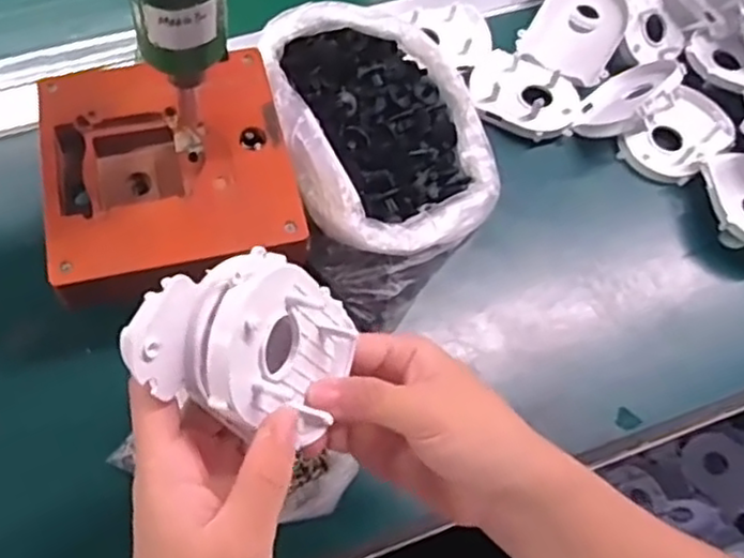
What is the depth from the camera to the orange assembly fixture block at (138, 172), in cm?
46.4
